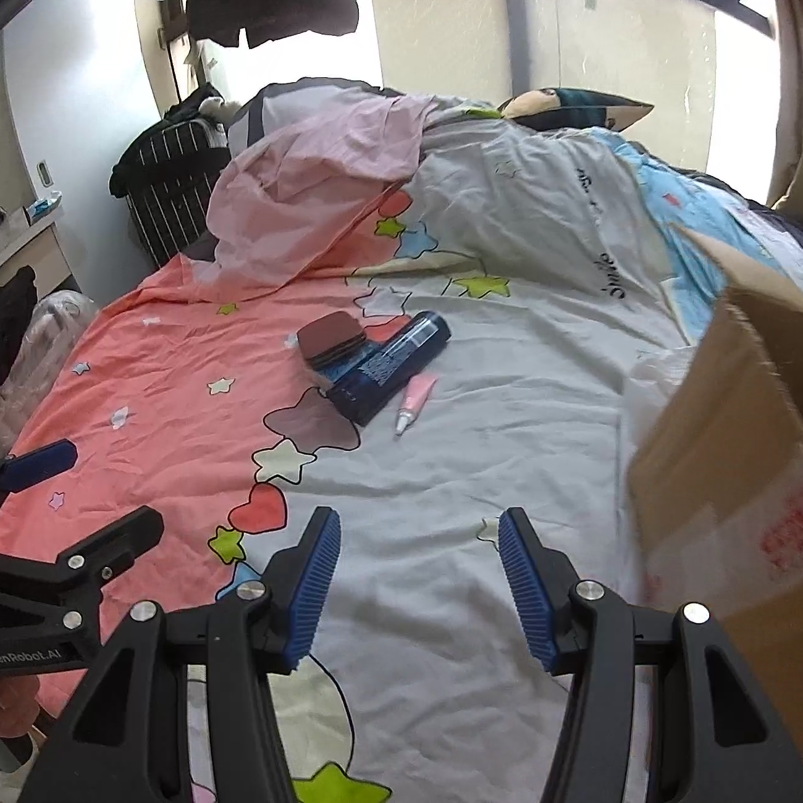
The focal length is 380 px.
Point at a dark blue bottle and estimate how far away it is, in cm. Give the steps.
Location: (364, 391)
Endpoints: (377, 351), (407, 381)
Size in pixels = √((407 − 377)² + (381 − 351)²) = 42 px
True size ≈ 3.7 cm
Depth = focal length × true size / size in pixels = 380 × 3.7 / 42 = 33.5 cm
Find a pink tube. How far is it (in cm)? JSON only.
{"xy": [419, 386], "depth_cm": 33.1}
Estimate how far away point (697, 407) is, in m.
0.158
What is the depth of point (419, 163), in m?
0.448
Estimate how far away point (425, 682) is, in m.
0.188
